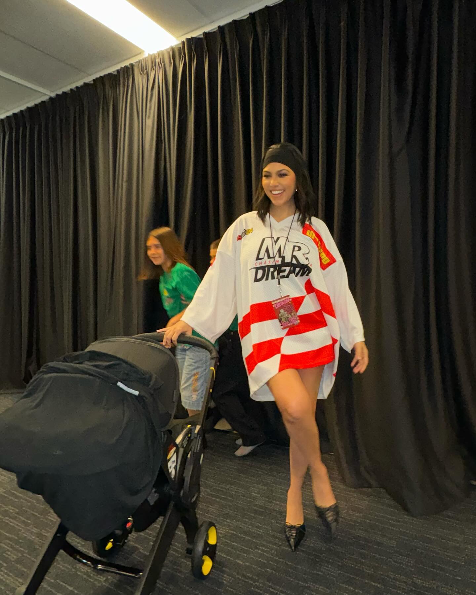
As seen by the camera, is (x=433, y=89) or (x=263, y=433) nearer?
(x=433, y=89)

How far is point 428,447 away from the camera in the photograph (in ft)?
6.98

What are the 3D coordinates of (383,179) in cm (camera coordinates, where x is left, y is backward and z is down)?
(-74, -222, -60)

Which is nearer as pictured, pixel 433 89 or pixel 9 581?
pixel 9 581

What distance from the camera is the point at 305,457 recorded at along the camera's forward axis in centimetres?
168

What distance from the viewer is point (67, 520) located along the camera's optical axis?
3.50 ft

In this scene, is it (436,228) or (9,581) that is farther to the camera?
(436,228)

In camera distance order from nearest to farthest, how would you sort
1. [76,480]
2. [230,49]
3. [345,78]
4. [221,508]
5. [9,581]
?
1. [76,480]
2. [9,581]
3. [221,508]
4. [345,78]
5. [230,49]

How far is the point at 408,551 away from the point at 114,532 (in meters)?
1.08

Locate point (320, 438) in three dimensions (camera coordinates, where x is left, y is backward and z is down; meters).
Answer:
(-0.48, -2.55, 0.82)

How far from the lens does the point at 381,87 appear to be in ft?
7.35

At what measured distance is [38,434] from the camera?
1048 millimetres

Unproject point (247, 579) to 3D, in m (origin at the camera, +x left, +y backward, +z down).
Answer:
(-0.03, -1.50, 0.97)

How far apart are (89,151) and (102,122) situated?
0.93 feet

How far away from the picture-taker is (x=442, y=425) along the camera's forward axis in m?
2.15

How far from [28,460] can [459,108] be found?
2.30m

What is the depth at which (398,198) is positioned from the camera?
2209 millimetres

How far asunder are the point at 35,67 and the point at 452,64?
3.10 meters

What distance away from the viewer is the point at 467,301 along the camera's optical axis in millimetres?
2121

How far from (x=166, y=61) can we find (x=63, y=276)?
207 cm

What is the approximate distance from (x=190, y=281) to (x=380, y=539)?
152 cm

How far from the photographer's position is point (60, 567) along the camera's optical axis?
5.17 ft

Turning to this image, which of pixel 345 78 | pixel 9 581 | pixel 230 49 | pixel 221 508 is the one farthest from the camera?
pixel 230 49
